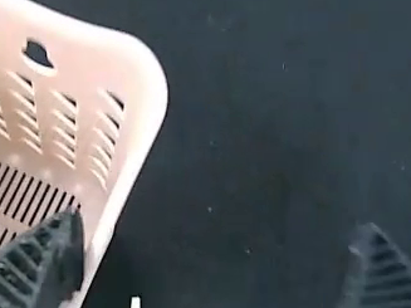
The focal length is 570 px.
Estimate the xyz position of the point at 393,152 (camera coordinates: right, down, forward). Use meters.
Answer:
(0.096, -0.001, 0.315)

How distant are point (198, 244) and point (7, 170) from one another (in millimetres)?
101

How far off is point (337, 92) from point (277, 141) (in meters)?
0.044

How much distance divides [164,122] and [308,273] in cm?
10.3

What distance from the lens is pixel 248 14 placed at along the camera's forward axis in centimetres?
32.0

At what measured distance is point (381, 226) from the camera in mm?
303

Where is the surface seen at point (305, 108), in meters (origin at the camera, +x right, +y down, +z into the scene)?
(0.052, -0.024, 0.312)

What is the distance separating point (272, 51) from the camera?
12.48 inches

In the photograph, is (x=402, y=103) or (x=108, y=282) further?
(x=402, y=103)

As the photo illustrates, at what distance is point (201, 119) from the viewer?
0.299m

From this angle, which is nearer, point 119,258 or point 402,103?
point 119,258

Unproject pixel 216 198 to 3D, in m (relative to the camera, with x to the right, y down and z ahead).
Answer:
(0.005, 0.022, 0.290)

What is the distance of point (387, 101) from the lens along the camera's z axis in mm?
322

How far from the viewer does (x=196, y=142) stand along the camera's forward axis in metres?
0.296

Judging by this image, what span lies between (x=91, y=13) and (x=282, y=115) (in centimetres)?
11.5

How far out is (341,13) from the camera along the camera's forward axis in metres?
0.331

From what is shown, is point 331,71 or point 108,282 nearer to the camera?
point 108,282

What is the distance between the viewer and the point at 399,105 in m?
0.323

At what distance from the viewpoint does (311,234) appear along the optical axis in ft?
0.969

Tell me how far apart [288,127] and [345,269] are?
0.076m

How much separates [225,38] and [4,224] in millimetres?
156
